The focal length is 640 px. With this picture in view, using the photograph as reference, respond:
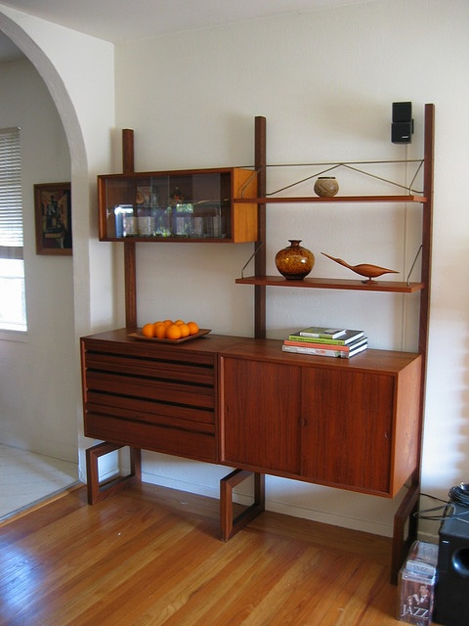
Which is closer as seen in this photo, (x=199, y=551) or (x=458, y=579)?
(x=458, y=579)

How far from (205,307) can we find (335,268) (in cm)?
77

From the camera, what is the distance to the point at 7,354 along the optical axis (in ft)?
14.5

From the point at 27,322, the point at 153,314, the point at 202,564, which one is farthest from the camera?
the point at 27,322

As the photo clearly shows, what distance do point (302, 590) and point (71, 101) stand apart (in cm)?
261

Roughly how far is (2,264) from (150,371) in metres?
1.85

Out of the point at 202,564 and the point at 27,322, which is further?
the point at 27,322

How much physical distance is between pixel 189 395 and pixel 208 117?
1430mm

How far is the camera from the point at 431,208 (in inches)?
110

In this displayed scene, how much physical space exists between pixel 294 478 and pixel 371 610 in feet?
2.00

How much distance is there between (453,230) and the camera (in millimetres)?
2777

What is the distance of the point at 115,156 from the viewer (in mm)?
3625

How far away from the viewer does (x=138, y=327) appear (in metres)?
3.68

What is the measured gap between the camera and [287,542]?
305cm

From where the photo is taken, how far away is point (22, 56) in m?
3.94

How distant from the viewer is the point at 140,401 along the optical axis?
321 cm

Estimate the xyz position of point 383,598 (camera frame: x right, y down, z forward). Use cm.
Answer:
(60, 116, 260)

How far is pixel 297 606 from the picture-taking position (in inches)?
100

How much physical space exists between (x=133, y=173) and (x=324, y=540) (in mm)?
2050

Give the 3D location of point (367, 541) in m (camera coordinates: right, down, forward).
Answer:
(0.63, 1.09, 3.05)

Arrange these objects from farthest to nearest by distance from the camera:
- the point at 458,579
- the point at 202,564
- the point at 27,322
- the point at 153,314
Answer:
the point at 27,322 > the point at 153,314 > the point at 202,564 > the point at 458,579

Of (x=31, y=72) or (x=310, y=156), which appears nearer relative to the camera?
(x=310, y=156)

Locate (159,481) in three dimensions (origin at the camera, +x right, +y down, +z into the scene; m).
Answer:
(-0.43, 0.97, 3.71)
